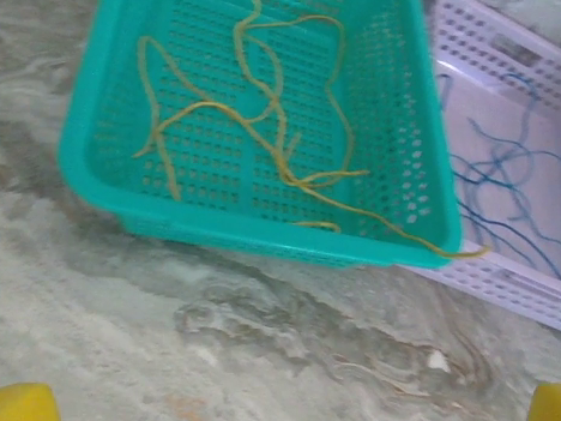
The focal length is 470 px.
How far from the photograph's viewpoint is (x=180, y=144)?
398mm

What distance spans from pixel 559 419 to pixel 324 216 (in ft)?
1.103

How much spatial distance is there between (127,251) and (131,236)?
0.012 meters

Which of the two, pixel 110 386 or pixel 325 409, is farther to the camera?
pixel 325 409

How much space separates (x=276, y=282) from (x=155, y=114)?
169 millimetres

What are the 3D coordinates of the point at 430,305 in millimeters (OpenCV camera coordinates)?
(136, 86, 420)

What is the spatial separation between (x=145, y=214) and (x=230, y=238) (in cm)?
4.8

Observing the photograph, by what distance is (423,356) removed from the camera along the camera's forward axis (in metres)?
0.393

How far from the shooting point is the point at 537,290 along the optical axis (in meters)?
0.388

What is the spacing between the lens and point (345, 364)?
1.195 ft

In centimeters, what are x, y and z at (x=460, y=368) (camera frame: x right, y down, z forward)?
(15.7, 13.8, 40.1)

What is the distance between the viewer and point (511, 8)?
1.826 feet

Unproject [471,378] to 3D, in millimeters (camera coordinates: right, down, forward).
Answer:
(167, 146, 400)

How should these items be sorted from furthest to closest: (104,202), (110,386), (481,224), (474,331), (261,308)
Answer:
(481,224) > (474,331) > (261,308) > (110,386) > (104,202)

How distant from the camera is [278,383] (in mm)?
338

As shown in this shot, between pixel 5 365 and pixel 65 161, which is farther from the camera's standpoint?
pixel 5 365

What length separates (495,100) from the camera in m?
0.605

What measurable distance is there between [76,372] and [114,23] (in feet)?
0.730

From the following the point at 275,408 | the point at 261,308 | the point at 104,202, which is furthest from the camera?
the point at 261,308

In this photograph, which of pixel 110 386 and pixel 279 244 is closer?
pixel 279 244

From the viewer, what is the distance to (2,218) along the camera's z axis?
0.323 meters

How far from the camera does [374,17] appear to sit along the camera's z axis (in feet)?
1.569

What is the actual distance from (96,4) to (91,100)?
0.753ft
